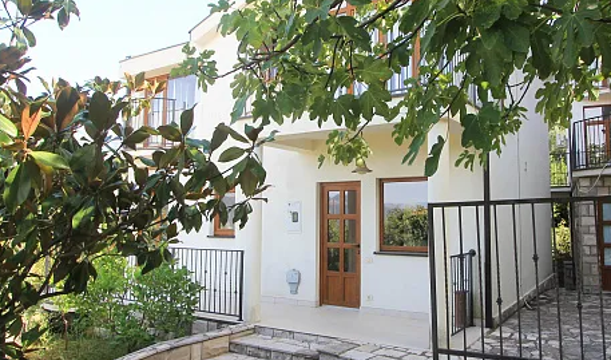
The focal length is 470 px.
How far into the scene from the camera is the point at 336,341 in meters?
6.16

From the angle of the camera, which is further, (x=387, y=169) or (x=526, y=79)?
(x=387, y=169)

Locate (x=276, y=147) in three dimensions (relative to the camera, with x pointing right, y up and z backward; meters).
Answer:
(-0.54, 0.62, -9.30)

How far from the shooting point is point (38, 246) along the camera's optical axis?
6.09 ft

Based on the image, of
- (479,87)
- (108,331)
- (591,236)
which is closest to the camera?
(479,87)

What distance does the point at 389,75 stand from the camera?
2.20 m

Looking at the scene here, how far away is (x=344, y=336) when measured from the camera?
644 cm

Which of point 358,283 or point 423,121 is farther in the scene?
point 358,283

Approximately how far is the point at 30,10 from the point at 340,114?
65.6 inches

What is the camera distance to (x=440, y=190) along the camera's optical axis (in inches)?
245

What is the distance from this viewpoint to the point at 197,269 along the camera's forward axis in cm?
872

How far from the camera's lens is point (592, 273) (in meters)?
10.4

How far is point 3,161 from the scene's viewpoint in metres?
1.44

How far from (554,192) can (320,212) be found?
8409 millimetres

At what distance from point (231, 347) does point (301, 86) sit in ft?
17.0

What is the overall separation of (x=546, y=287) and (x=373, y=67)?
10.2m

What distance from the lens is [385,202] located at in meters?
8.21

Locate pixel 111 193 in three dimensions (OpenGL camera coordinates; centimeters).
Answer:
(-74, -5, -187)

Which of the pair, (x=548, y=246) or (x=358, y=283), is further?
(x=548, y=246)

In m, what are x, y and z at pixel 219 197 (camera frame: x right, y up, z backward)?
(-0.37, -0.08, -2.11)

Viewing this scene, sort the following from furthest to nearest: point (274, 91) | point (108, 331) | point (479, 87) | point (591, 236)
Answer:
point (591, 236) → point (108, 331) → point (274, 91) → point (479, 87)

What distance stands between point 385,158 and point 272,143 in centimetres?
212

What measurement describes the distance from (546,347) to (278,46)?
5367mm
